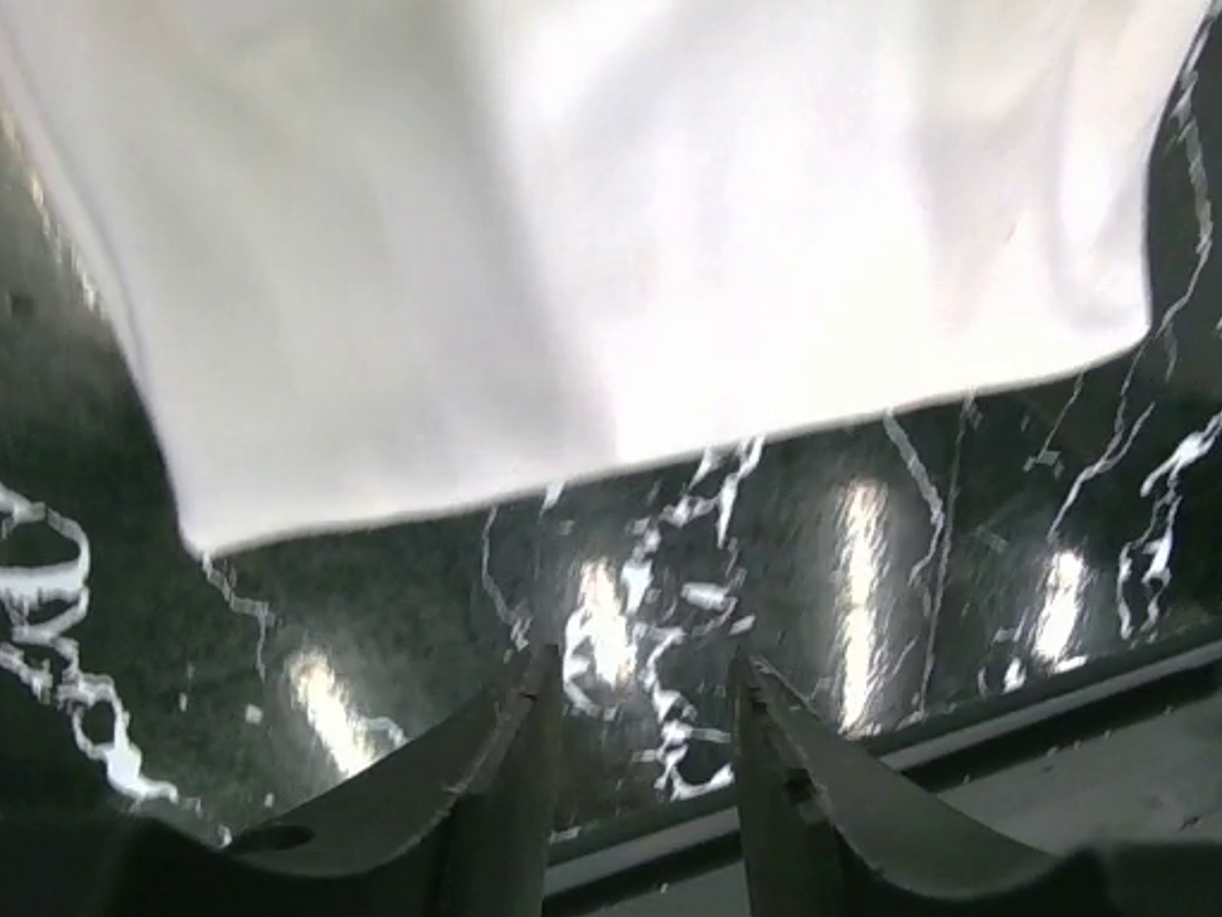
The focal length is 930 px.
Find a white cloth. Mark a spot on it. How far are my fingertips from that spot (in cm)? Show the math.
Where the fingertips would meet: at (645, 679), depth ≈ 14.9 cm
White cloth: at (433, 244), depth ≈ 16.3 cm
Ahead = object depth - fingertip depth = 16.3 - 14.9 = 1.4 cm
Right of the fingertips ≈ -3.7 cm
Down from the fingertips ≈ -7.4 cm
Total distance = √(ahead² + right² + down²) = √(1.4² + (-3.7)² + (-7.4)²) = 8.4 cm
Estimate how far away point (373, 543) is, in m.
0.196
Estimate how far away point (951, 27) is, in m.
0.167
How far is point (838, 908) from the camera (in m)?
0.072
